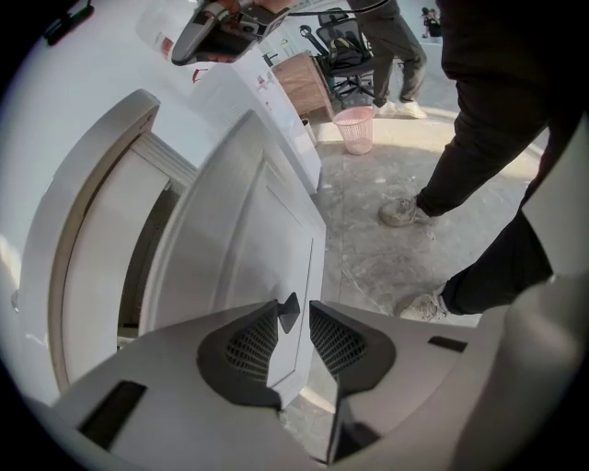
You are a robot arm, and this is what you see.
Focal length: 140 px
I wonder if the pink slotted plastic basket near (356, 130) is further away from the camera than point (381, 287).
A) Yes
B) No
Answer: A
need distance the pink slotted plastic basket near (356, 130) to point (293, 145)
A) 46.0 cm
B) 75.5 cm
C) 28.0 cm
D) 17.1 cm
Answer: A
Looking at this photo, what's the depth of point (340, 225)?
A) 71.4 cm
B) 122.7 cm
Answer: A
